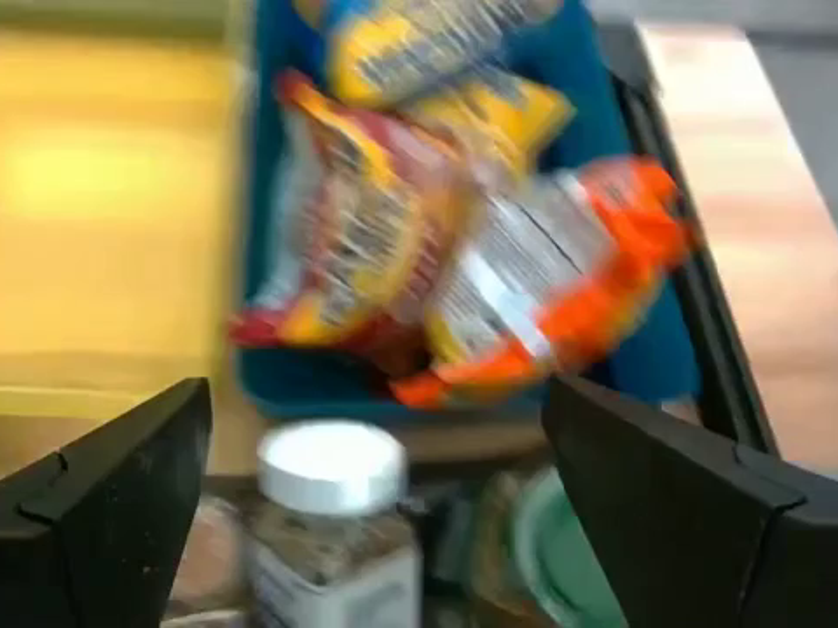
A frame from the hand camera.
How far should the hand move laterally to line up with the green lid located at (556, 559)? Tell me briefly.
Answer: Just about 46 mm to the right.
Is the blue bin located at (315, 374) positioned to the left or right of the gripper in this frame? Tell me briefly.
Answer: Easy: left.
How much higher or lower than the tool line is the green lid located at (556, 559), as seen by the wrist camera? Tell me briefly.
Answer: Offset is 57 mm down.
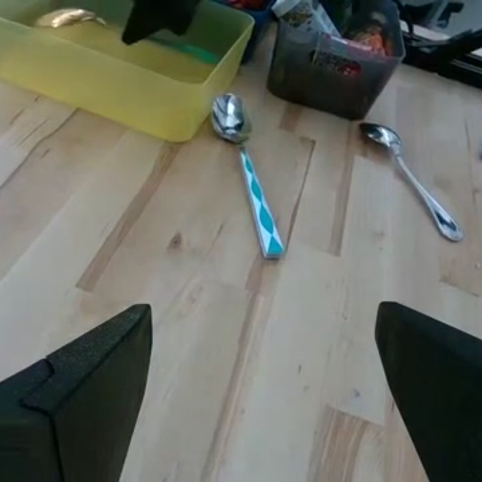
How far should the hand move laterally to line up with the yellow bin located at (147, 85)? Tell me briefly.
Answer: Just about 80 mm to the left.
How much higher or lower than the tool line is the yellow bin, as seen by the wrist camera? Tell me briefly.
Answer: Offset is 58 mm up.
